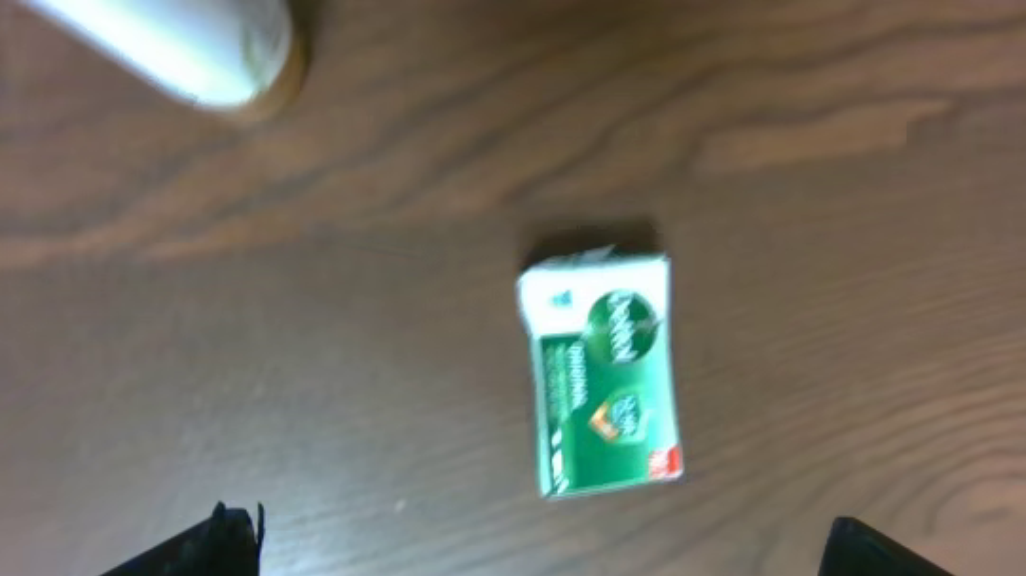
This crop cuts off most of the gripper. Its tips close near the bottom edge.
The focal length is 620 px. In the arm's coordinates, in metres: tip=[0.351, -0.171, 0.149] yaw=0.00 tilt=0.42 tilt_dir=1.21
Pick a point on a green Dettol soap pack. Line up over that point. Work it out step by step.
Green Dettol soap pack: pixel (590, 294)
Where the gripper would land: (477, 409)
Gap right in the image ~ 0.039 m
Gap up in the image ~ 0.046 m
Image right, in the arm's axes = (cos(yaw), sin(yaw)) = (cos(0.00), sin(0.00)) = (1.000, 0.000)
Image up, in the arm's axes = (-sin(yaw), cos(yaw)) = (0.000, 1.000)
Move = gap right * image right + gap up * image up = 0.039 * (1.000, 0.000) + 0.046 * (0.000, 1.000) = (0.039, 0.046) m
Target = tip + move = (0.351, -0.171) + (0.039, 0.046) = (0.390, -0.125) m
Length of the move = sqrt(0.039**2 + 0.046**2) = 0.060 m
Lined up to begin with (within 0.02 m)? 0.060 >= 0.02, so no
